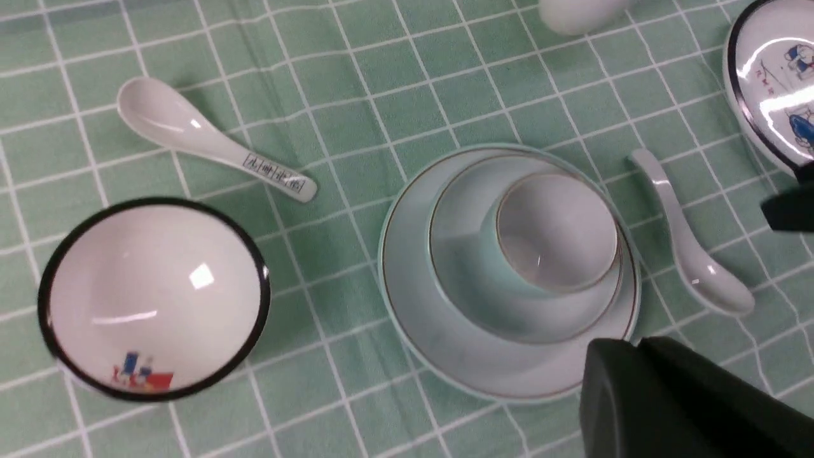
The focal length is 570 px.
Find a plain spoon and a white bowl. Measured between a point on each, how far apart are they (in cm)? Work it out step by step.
Plain spoon: pixel (156, 112), depth ≈ 36.3 cm
White bowl: pixel (154, 299), depth ≈ 32.6 cm
Difference across the image ≈ 11.5 cm
Depth difference = 36.3 - 32.6 = 3.7 cm
Total distance = √(difference across the image² + depth difference²) = √(11.5² + 3.7²) = 12.1 cm
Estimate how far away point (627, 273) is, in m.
0.403
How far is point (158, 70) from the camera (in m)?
0.387
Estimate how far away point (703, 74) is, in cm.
48.7
